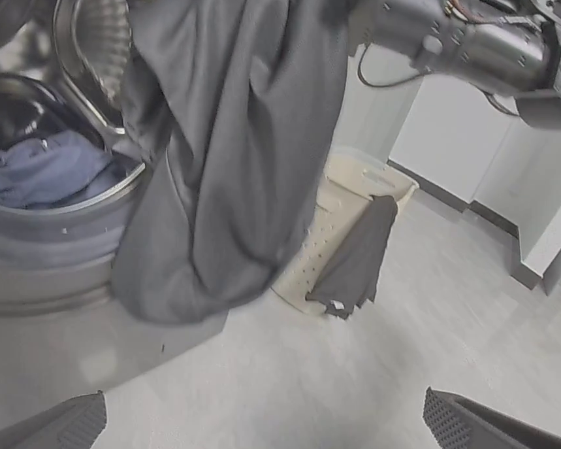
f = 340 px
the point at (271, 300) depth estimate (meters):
0.845
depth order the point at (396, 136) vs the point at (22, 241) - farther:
point at (396, 136)
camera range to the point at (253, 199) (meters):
0.262
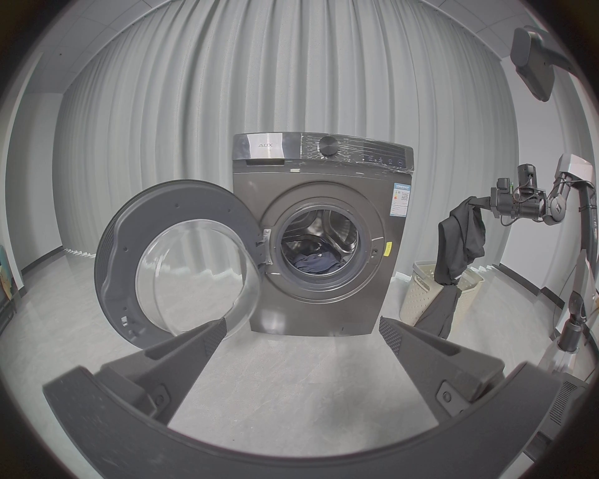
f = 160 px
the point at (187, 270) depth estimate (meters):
0.325
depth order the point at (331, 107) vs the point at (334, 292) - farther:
point at (331, 107)
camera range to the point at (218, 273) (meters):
0.399
